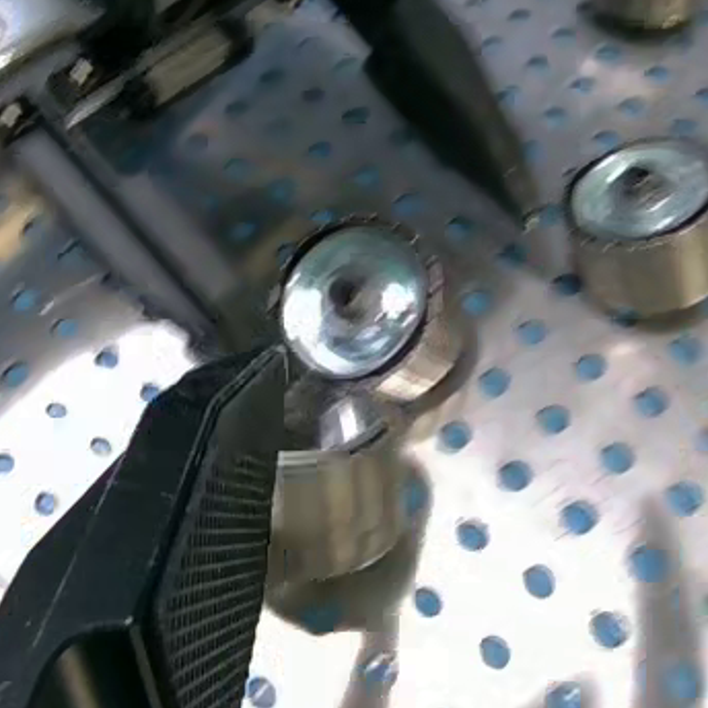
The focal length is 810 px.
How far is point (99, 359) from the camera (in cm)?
18.3
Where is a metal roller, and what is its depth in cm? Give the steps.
Location: (651, 223)
Edges: (636, 141), (667, 311)
Size in the image = √((667 - 636)² + (311 - 141)²) = 173 px
Physical size ≈ 3.9 cm
Distance from the camera = focal length · physical size / size in the image = 810 · 3.9 / 173 = 18.3 cm
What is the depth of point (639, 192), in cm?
17.4
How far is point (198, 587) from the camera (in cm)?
6.8
